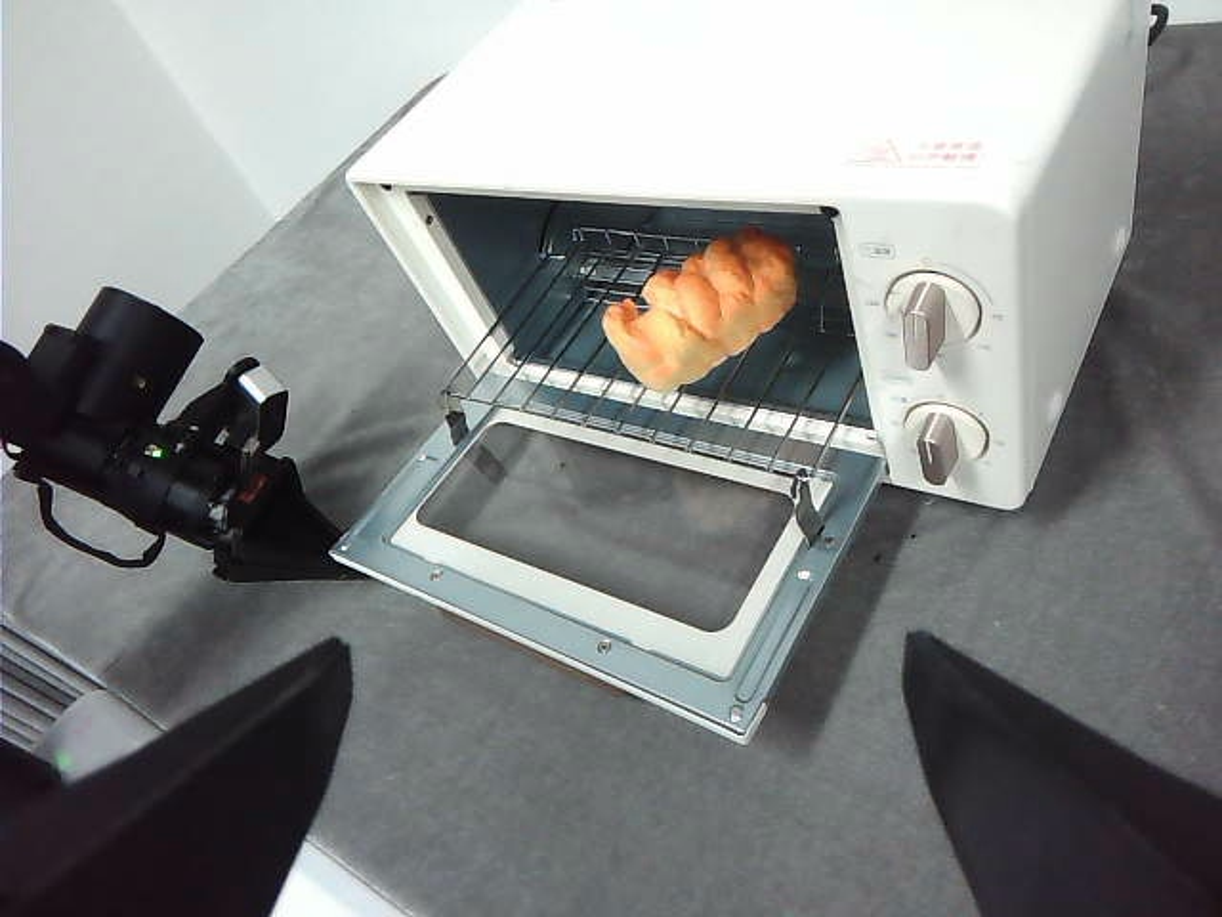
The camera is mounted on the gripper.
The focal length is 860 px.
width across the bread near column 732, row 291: 5.4 cm
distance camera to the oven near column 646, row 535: 51.0 cm
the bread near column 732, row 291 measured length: 10.4 cm
